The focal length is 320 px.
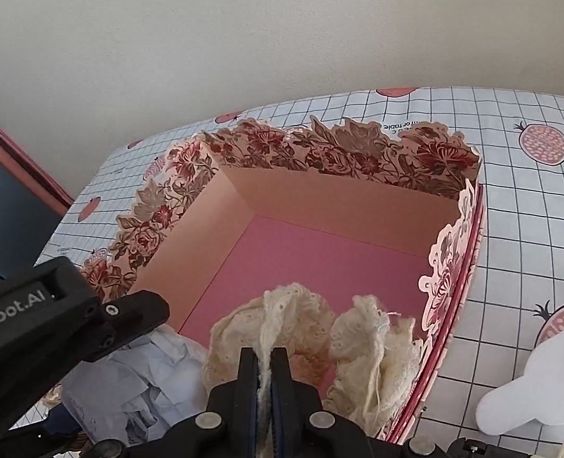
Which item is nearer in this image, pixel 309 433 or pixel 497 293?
pixel 309 433

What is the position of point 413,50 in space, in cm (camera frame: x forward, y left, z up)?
(39.0, -19.4, 26.4)

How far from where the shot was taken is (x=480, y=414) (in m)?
0.136

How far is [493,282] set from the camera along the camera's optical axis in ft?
0.653

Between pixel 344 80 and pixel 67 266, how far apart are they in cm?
50.4

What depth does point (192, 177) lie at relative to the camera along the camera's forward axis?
0.893 ft

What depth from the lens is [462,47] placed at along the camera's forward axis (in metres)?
0.348

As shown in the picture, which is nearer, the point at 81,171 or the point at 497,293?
the point at 497,293

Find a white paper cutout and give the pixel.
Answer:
[539, 384]

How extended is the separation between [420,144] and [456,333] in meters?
0.128

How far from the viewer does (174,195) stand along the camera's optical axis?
10.27 inches

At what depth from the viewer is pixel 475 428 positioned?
145 mm

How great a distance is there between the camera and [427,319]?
0.103 meters

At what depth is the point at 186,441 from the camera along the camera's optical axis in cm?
6.1

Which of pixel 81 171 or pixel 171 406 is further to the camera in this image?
pixel 81 171

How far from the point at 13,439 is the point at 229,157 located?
0.259 meters

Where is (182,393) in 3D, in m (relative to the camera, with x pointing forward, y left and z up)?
(0.116, 0.041, -0.068)

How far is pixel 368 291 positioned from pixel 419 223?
0.216 ft
